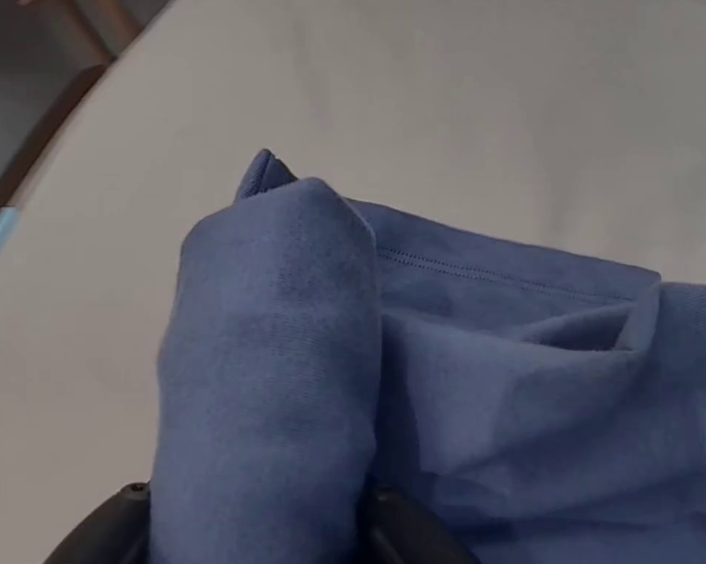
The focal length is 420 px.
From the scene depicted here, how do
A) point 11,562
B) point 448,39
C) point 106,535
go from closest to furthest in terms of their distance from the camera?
point 106,535 < point 11,562 < point 448,39

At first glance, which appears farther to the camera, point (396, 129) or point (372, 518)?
point (396, 129)

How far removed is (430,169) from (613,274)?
0.351 feet

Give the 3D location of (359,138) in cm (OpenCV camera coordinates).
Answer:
(0.6, -8.5, 24.0)

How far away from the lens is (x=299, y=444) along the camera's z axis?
0.254 ft

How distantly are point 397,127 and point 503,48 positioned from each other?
0.118 meters

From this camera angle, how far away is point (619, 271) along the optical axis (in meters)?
0.158

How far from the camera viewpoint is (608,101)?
22.3cm

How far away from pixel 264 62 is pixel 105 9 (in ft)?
1.934

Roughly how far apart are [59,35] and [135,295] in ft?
6.151

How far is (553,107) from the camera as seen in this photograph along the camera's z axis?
0.743ft

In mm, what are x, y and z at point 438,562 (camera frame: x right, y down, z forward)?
(19, 52, 67)

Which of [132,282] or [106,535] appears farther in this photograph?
[132,282]

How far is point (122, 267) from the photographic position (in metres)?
0.228

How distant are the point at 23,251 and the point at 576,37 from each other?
1.543 feet

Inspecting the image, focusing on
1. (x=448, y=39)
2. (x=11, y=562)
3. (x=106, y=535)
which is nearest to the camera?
(x=106, y=535)

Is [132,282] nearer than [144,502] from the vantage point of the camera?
No

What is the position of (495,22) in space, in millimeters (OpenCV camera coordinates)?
(122, -203, 284)

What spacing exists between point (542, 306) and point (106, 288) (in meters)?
0.233

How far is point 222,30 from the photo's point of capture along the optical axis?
1.213 ft

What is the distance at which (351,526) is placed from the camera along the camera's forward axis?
81mm

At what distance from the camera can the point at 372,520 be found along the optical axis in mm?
82

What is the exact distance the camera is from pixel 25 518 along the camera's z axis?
15.5cm
